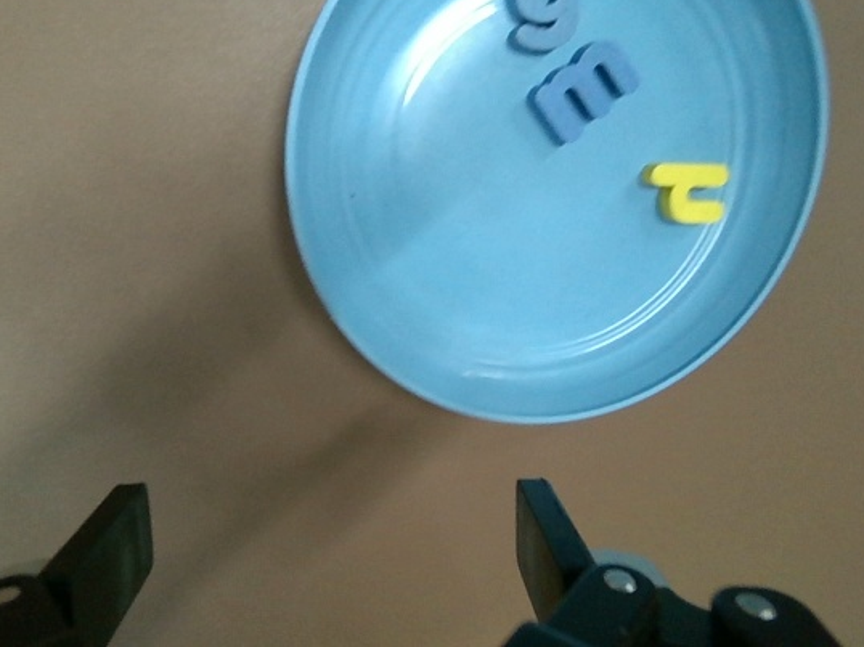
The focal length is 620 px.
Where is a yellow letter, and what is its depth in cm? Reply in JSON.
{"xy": [688, 191], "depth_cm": 24.1}
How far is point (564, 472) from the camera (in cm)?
27.2
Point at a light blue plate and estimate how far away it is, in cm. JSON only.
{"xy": [391, 278], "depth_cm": 23.0}
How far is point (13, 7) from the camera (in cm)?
19.7
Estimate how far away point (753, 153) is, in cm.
23.7
